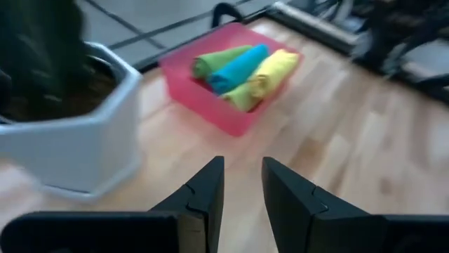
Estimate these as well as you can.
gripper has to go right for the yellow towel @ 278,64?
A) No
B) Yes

B) Yes

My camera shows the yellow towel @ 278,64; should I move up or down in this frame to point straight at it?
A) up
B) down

A) up

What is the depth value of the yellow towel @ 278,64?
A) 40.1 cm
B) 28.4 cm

A) 40.1 cm

